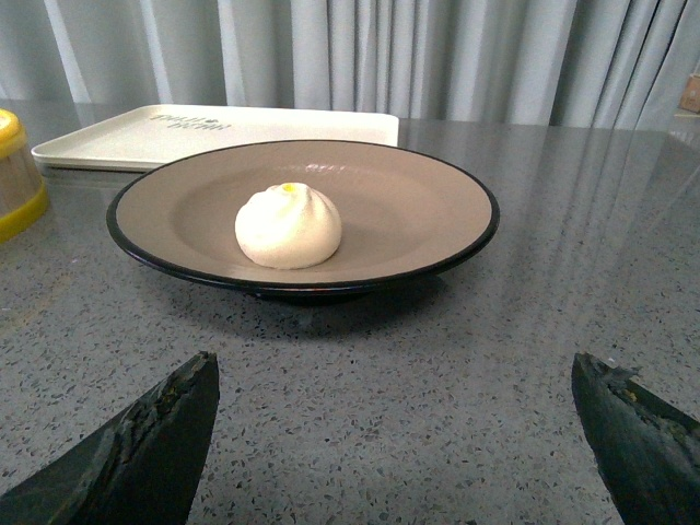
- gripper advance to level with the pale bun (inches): 4.9
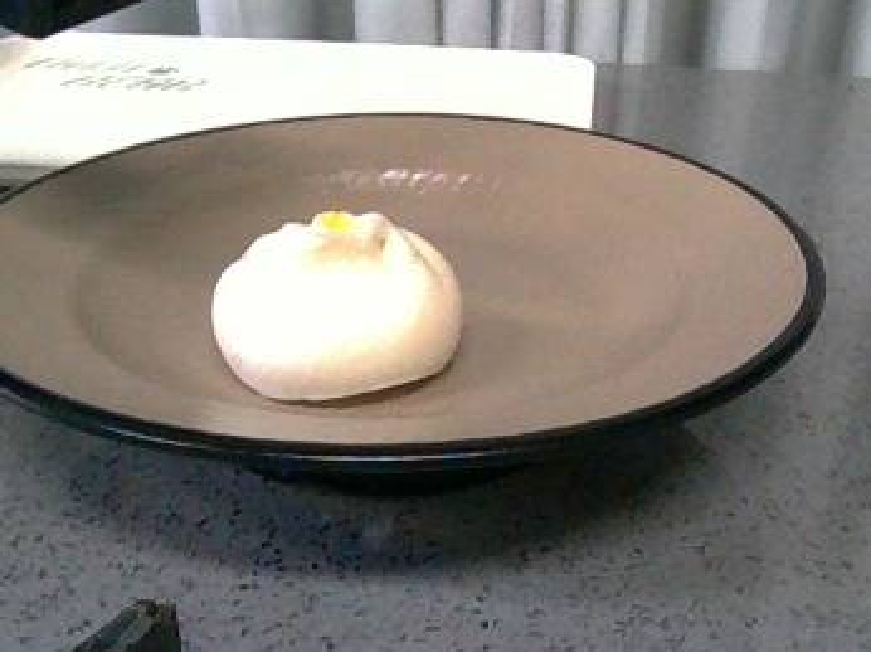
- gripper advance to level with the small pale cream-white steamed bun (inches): 4.9
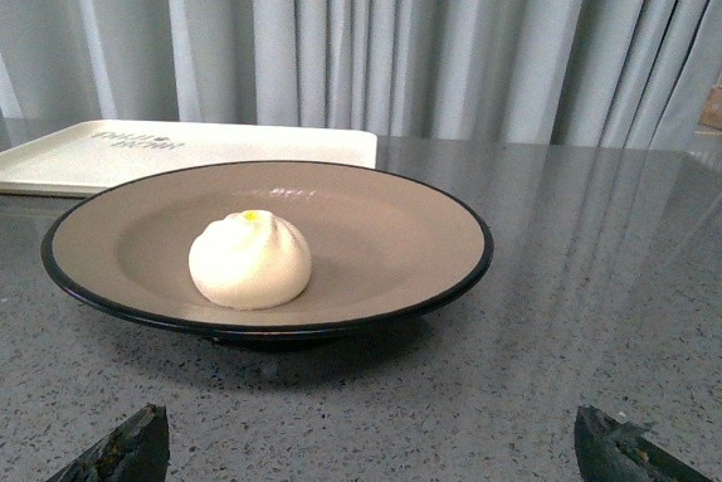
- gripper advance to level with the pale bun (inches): 4.9
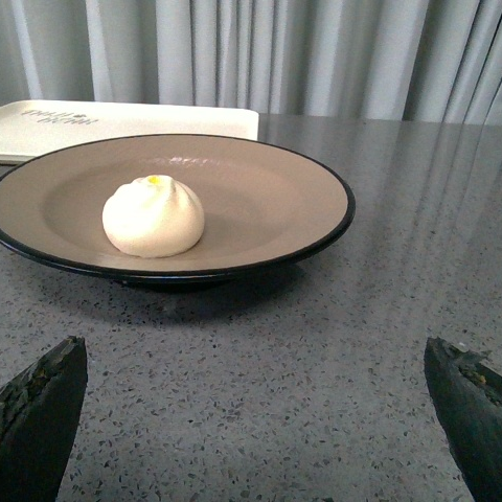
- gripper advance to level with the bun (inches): 4.8
